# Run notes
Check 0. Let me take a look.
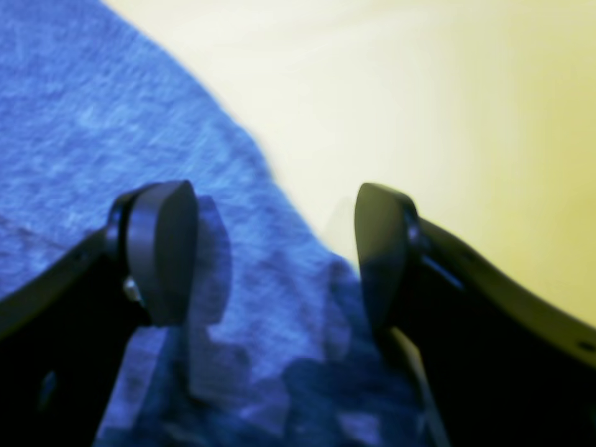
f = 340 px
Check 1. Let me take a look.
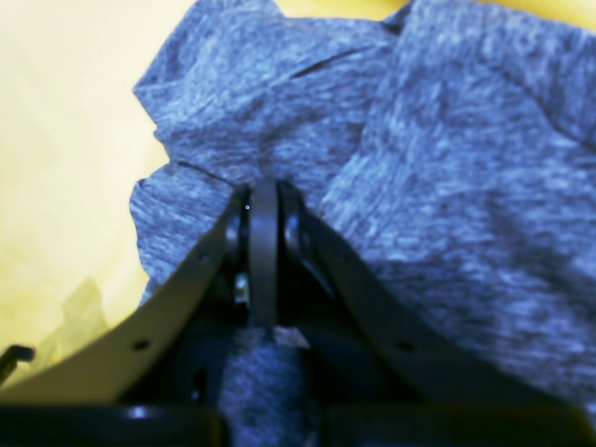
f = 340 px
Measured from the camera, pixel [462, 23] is 10cm away.
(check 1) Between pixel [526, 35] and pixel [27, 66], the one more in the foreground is pixel [526, 35].
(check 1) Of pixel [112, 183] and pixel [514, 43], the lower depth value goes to pixel [514, 43].
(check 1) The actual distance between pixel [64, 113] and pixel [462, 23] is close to 20cm.
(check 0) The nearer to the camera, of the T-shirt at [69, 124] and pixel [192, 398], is pixel [192, 398].
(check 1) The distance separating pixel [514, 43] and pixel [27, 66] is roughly 25cm.
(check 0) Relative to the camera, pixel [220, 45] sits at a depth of 13cm.
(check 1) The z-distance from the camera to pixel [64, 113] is 19cm.
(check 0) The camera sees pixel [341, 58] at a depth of 12cm.
